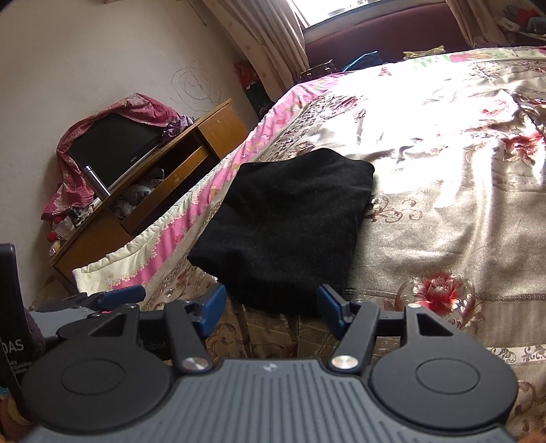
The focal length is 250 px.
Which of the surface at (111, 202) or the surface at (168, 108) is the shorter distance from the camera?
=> surface at (111, 202)
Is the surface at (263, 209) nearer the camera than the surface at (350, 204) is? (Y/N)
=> N
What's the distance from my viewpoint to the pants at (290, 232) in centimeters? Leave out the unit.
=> 28.5
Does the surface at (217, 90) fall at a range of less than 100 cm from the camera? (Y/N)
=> N
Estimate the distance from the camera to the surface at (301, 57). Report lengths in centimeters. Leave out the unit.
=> 187.4
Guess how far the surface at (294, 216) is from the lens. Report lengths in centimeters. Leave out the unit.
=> 29.9
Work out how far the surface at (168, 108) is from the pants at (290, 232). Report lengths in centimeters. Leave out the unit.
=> 163.5
